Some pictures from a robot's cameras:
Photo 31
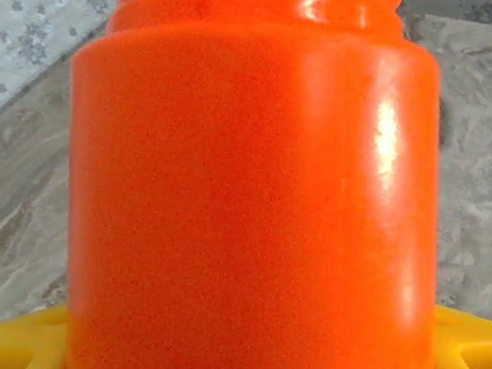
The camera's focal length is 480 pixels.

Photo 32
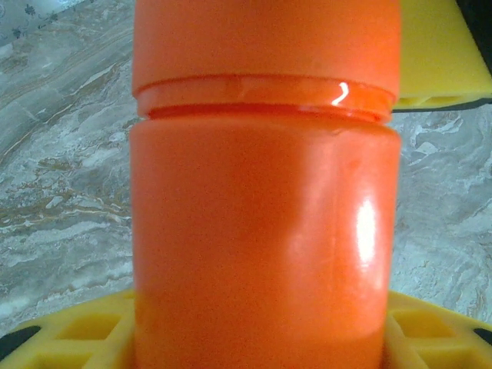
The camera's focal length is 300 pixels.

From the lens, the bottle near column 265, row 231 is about 49 mm away.
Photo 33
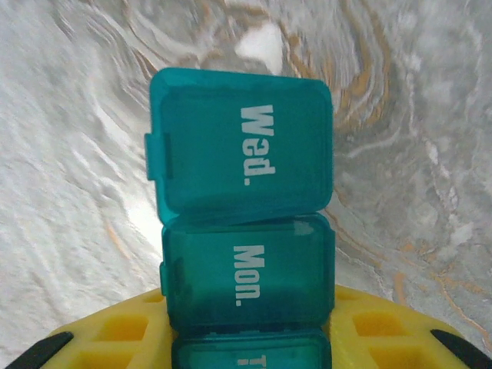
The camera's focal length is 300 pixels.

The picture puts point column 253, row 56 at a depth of 124 mm.
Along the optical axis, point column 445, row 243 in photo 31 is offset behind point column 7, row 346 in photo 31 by 289 mm.
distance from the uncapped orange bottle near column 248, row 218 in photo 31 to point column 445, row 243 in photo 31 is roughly 345 mm
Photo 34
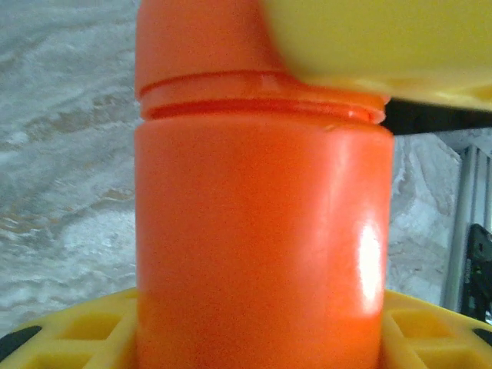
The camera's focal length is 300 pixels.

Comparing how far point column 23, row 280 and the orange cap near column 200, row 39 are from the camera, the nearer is the orange cap near column 200, row 39.
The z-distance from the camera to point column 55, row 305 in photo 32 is 255 mm.
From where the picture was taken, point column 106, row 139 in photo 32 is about 333 mm away.
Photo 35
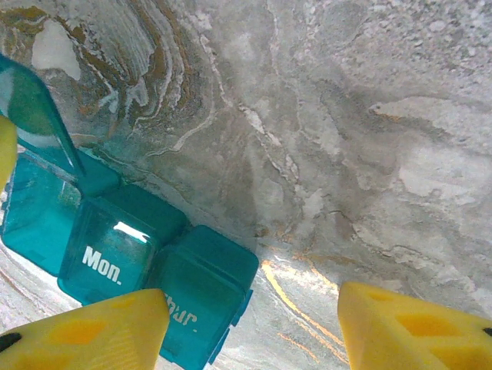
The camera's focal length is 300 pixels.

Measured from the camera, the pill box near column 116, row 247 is 91 mm away.
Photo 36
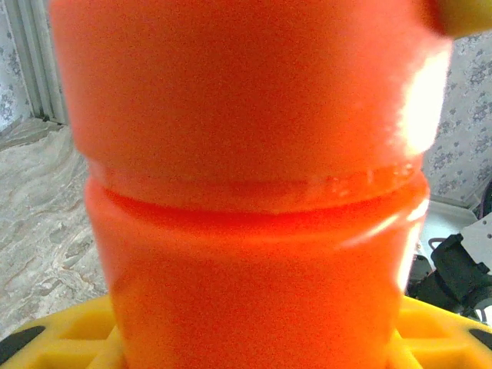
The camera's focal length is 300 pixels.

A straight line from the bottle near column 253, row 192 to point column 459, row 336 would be 54 mm long.
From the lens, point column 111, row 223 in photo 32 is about 294 mm away.
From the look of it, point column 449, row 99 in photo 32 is 92 mm from the camera.
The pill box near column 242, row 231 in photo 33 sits 67 mm from the camera.
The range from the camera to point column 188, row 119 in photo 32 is 51 mm.
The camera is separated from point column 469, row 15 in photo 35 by 73 mm.
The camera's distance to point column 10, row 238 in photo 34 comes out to 250 mm.
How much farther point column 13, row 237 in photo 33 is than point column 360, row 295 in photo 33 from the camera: 85 mm.
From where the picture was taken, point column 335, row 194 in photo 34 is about 51 mm away.
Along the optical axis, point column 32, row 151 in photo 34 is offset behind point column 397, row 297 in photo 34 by 213 mm.
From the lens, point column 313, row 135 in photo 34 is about 49 mm away.
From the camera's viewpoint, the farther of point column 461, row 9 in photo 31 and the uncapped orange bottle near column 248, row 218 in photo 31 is point column 461, row 9 in photo 31.
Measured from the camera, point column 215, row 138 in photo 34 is 49 mm away.
